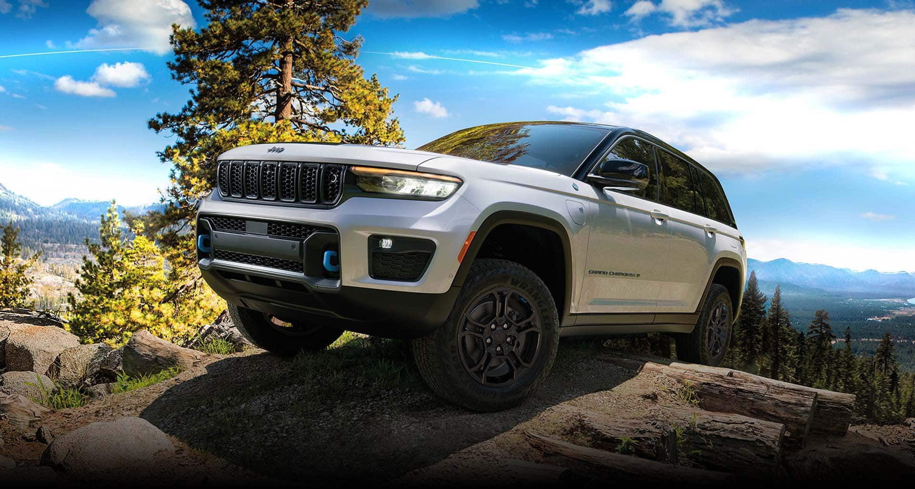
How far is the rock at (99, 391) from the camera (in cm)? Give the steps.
Edges: (85, 391), (112, 385)
Real size ≈ 24.3 cm
Size in the image = sqrt((112 - 85)^2 + (391 - 385)^2) = 28 px
Focal length ≈ 650 px
Distance = focal length * real size / size in the image = 650 * 24.3 / 28 = 564.1 cm
